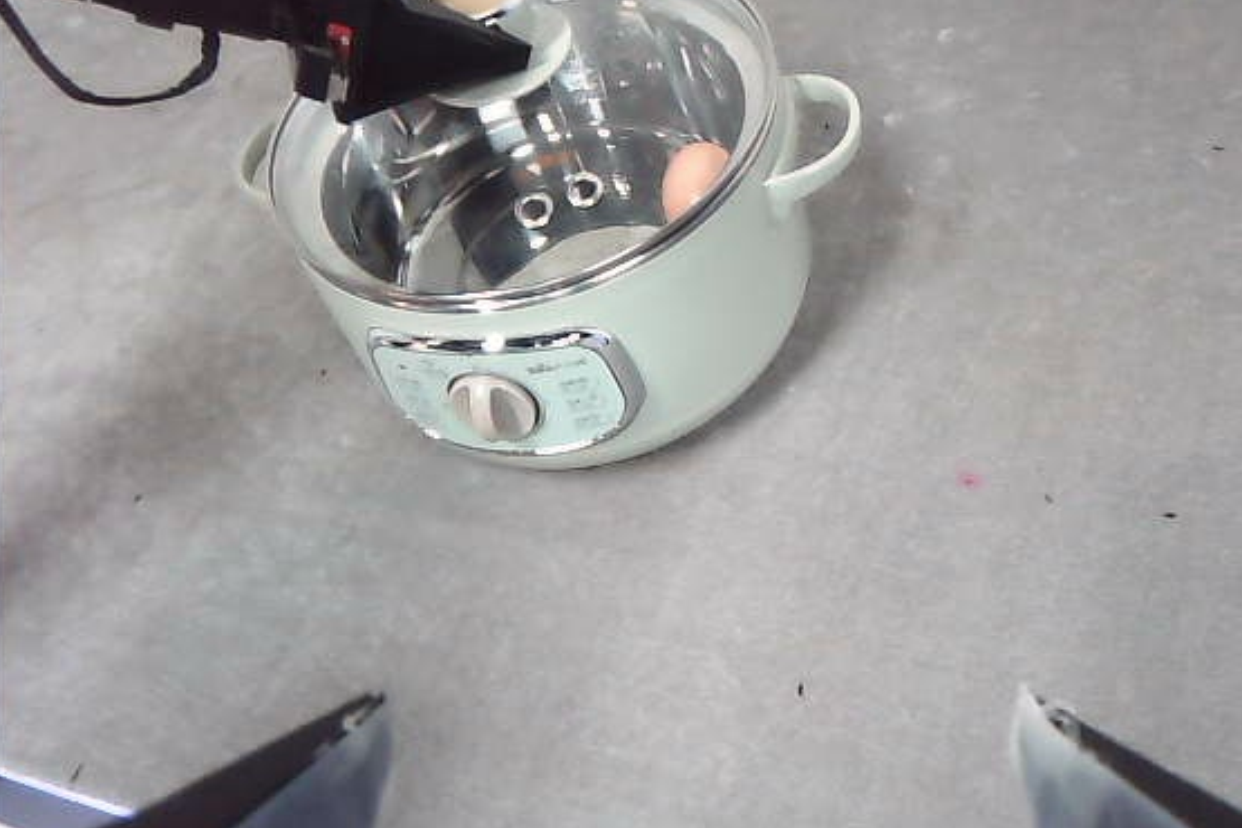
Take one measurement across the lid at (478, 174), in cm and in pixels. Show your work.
True size ~ 23.1 cm
Opposite edges: (307, 260), (764, 33)
Apparent size = sqrt((764 - 307)**2 + (260 - 33)**2) = 510 px
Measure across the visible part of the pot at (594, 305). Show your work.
True size ~ 23.7 cm
Opposite edges: (289, 230), (808, 230)
Apparent size = 808 - 289 = 519 px
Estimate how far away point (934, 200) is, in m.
0.578
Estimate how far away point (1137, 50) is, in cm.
61.3
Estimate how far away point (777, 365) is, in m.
0.537
